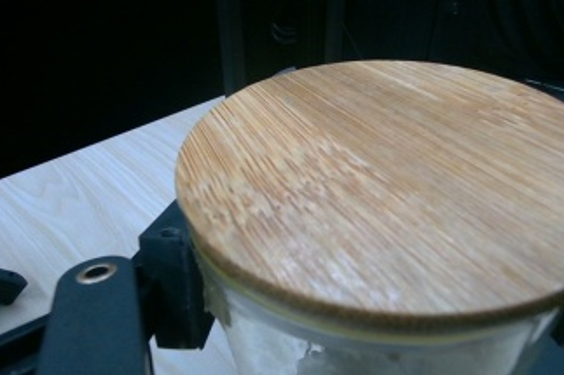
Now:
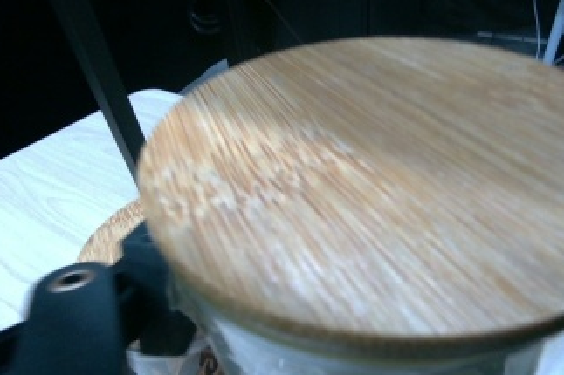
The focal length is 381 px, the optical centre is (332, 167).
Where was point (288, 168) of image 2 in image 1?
moved
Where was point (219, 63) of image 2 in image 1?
[287, 70]
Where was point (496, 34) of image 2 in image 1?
[545, 82]
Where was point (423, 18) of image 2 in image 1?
[477, 58]
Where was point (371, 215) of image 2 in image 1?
moved
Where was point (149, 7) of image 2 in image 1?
[241, 14]
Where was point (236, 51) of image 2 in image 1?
[306, 61]
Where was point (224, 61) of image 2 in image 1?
[292, 69]
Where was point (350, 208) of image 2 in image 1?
moved
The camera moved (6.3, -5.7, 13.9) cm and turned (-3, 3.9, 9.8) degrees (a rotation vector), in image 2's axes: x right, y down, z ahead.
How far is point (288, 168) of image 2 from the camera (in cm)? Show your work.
Match in image 1: it moved, so can't triangulate
Depth by eye ≈ 7.3 cm
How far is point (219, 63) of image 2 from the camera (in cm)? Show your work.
Match in image 1: (287, 70)
Lens distortion: small
Corrected for the turn = (287, 70) rotated by (3, -3.9, -9.8) degrees = (242, 59)
Shift in x = 242 - 219 = 23 px
Pixels from centre = 242 - 332 = -90 px
Depth = (focal length · move right - pixels from centre · move ahead) / shift = (381 · 6.3 - (-90) · 13.9) / 23 = (2400.3 - (-1251)) / 23 = 3651.3 / 23 = 158.8 cm
